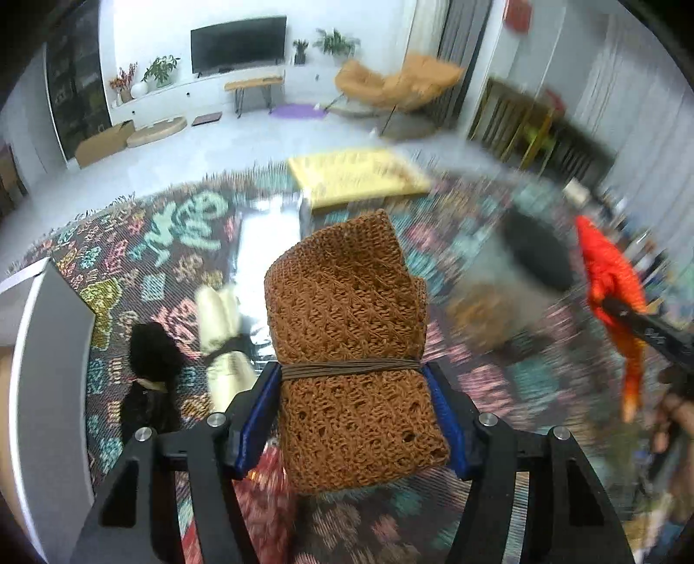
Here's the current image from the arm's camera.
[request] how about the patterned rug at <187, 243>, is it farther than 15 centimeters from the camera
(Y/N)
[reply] Y
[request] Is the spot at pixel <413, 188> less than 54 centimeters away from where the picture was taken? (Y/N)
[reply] Y
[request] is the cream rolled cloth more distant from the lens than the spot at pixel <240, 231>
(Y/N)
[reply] N
